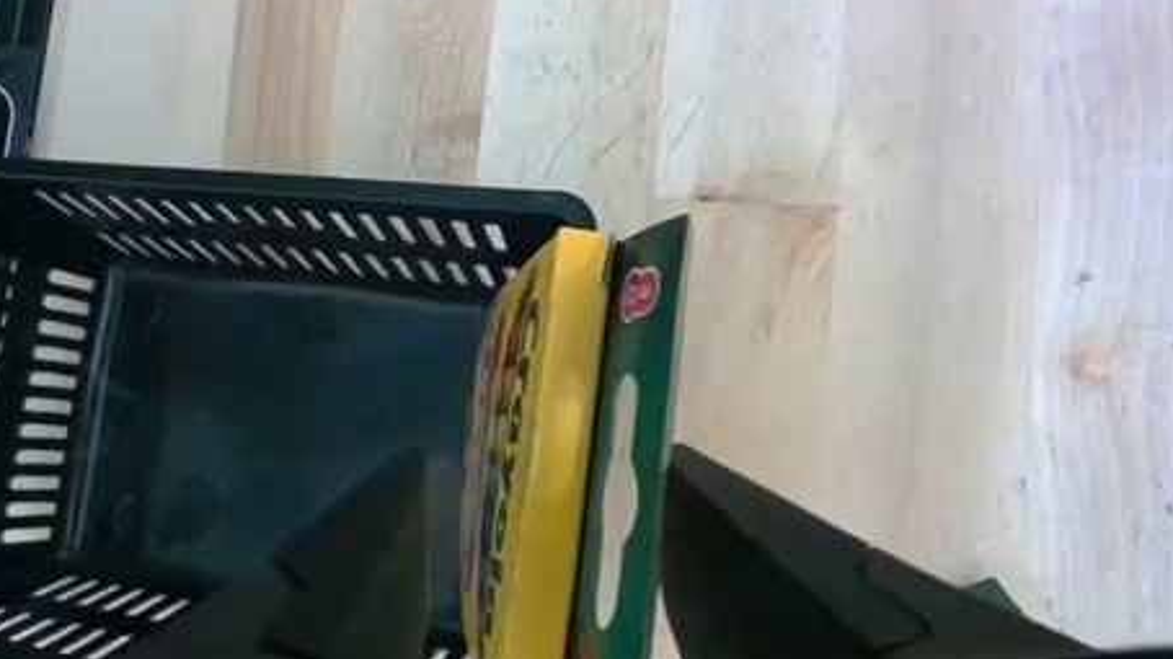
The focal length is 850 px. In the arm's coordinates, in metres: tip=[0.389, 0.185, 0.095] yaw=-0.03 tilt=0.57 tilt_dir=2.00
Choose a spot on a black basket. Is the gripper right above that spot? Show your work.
Black basket: at (189, 339)
Where the gripper would land: (563, 499)
Error right in the image ≈ -0.121 m
Error up in the image ≈ 0.041 m
Image right, in the arm's axes = (cos(yaw), sin(yaw)) = (cos(-0.03), sin(-0.03)) = (1.000, -0.030)
Image up, in the arm's axes = (-sin(yaw), cos(yaw)) = (0.030, 1.000)
Move = error right × image right + error up × image up = -0.121 × (1.000, -0.030) + 0.041 × (0.030, 1.000) = (-0.120, 0.045) m
New position = tip + move = (0.389, 0.185) + (-0.120, 0.045) = (0.269, 0.230) m
Length of the move = √((-0.120)² + 0.045²) = 0.128 m
Lined up (within 0.02 m)? 0.128 ≥ 0.02, so no
